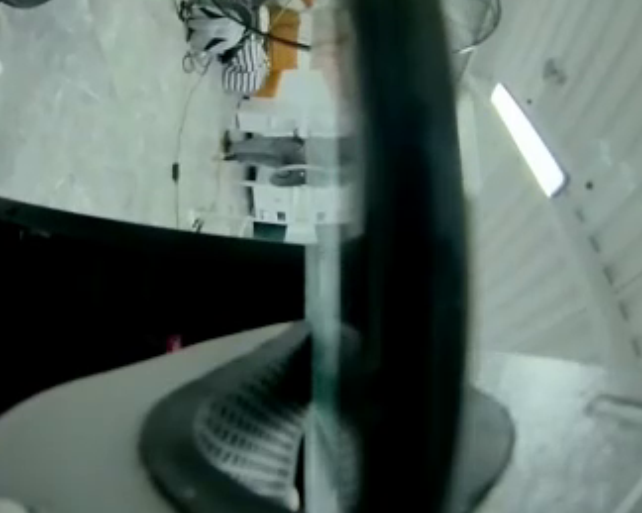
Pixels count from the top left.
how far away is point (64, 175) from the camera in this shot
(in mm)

1042mm

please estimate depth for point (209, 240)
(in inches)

15.2in

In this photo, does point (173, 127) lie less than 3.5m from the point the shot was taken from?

Yes

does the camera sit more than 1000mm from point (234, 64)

Yes

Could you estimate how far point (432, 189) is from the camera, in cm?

6.4cm

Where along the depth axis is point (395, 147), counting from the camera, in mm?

63mm

